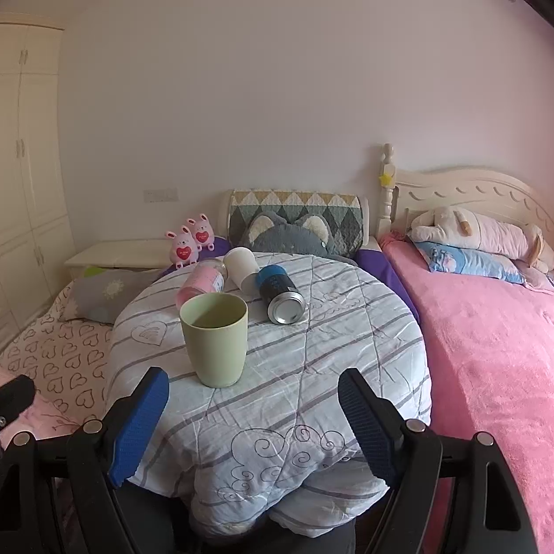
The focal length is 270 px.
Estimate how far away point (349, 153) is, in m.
1.203
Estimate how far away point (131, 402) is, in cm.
8.4
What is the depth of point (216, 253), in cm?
119.4
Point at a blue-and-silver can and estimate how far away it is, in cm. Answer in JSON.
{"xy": [285, 303], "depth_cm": 43.1}
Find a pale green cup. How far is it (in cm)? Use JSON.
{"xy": [214, 319], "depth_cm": 34.4}
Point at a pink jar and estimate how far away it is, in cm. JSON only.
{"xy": [209, 275], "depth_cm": 48.3}
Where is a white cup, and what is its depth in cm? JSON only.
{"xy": [241, 263], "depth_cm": 54.5}
